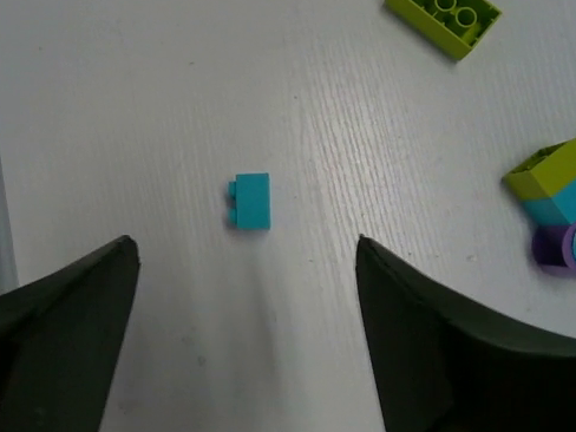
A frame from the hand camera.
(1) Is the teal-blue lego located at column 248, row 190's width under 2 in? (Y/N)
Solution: Y.
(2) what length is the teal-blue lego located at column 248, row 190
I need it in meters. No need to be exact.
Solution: I'd guess 0.03 m.
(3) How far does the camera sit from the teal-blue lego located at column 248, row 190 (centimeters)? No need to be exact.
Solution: Approximately 26 cm.
